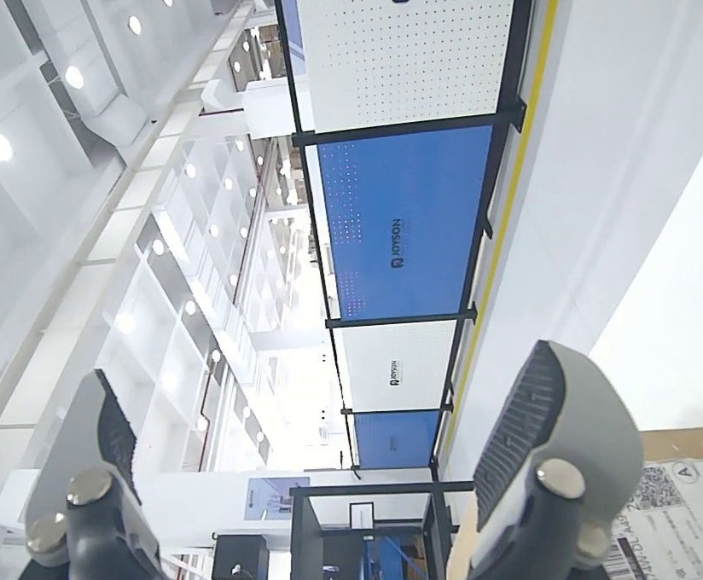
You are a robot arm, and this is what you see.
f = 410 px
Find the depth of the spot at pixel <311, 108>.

It's 211.8 centimetres away.

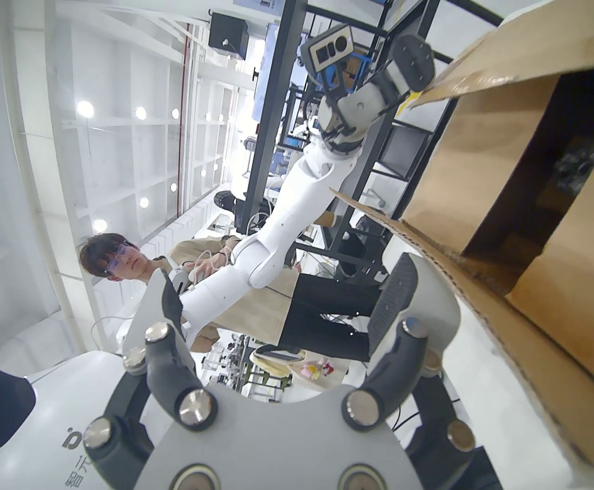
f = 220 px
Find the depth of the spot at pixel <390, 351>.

It's 7.0 centimetres away.

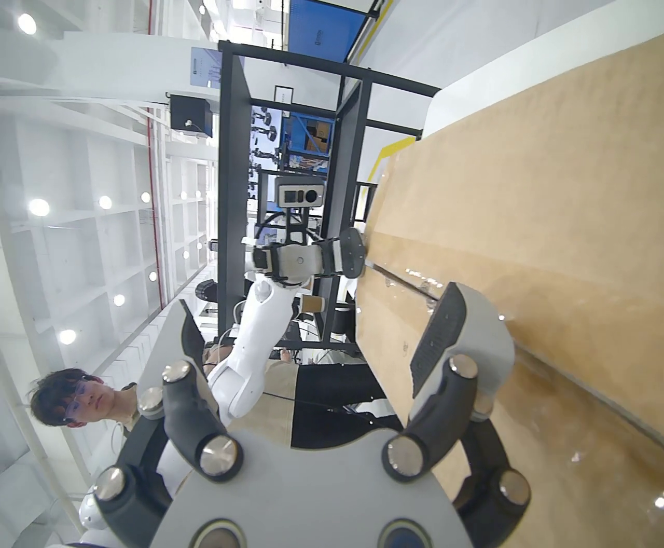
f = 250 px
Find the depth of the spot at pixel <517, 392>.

It's 10.8 centimetres away.

